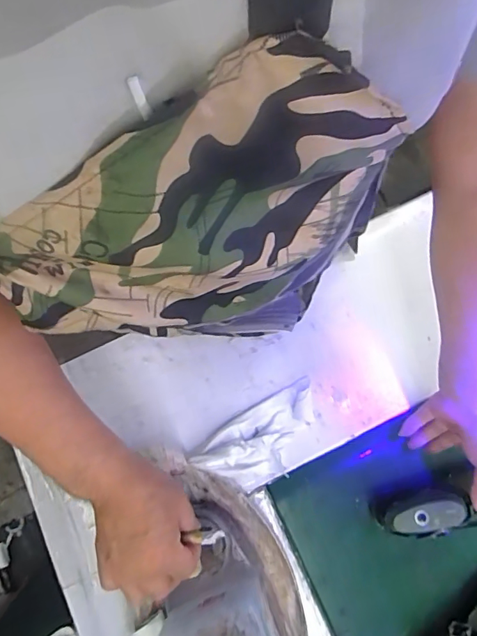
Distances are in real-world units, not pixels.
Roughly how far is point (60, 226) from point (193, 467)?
1.351ft

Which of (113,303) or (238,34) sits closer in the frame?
(238,34)

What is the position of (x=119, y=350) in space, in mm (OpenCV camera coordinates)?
(-151, 41, 617)

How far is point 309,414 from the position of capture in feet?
1.94

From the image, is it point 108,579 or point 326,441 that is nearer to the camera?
point 108,579

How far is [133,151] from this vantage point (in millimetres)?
193

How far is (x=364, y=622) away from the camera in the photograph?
600mm

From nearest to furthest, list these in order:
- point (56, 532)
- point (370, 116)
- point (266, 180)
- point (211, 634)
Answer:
point (370, 116)
point (266, 180)
point (211, 634)
point (56, 532)

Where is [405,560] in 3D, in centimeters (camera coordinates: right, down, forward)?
(22.2, 32.2, 62.8)

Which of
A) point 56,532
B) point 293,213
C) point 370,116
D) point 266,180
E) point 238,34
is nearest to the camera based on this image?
point 238,34

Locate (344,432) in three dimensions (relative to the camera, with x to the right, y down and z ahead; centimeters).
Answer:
(13.3, 14.3, 59.1)

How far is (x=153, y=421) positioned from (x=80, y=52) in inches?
19.86

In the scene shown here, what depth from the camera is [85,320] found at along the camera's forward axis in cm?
33.4

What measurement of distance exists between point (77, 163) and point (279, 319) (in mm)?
382

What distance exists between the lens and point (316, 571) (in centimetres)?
61.5

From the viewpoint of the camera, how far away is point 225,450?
570 millimetres

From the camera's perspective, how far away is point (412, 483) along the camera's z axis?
62.4cm

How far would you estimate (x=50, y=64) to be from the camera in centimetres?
16.1

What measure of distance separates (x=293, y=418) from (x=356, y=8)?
0.50 metres

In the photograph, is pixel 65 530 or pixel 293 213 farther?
pixel 65 530

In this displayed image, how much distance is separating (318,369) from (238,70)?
1.559ft

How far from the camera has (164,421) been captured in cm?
60.7

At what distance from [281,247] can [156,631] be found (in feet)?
1.52
